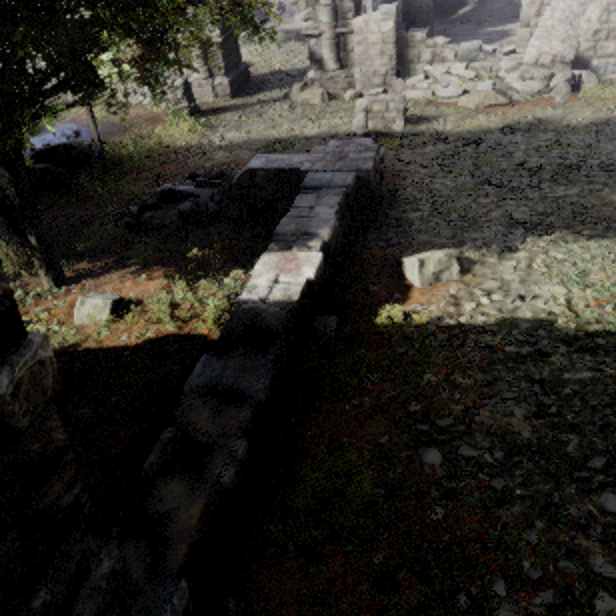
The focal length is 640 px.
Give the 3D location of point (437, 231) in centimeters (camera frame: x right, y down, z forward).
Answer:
(226, -141, 1132)

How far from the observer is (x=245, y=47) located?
95.1ft

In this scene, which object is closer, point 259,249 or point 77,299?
point 77,299

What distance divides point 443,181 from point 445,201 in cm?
141

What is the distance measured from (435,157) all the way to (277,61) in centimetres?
1417

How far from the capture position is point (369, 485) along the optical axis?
248 inches

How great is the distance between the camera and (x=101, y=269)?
1131 cm

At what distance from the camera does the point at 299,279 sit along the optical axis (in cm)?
840

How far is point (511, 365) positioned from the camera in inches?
312

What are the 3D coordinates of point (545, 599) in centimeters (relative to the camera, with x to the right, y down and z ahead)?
(188, 229, 533)

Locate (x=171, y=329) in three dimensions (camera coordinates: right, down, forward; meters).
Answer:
(-2.00, 0.26, 9.26)

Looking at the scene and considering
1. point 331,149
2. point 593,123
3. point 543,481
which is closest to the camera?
point 543,481

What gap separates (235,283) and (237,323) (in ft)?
8.87

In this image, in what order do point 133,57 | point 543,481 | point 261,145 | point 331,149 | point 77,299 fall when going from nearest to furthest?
point 543,481 < point 133,57 < point 77,299 < point 331,149 < point 261,145

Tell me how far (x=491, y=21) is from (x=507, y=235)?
18.5 metres

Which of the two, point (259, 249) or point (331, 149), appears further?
point (331, 149)

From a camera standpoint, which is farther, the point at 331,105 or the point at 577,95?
the point at 331,105

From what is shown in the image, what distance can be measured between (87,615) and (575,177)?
12209mm

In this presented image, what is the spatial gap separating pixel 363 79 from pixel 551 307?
13.6 meters

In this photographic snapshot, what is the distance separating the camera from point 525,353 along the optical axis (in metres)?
8.13

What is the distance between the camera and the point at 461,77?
19044mm

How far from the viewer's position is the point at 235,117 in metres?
19.6

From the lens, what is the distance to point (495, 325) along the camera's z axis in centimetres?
865
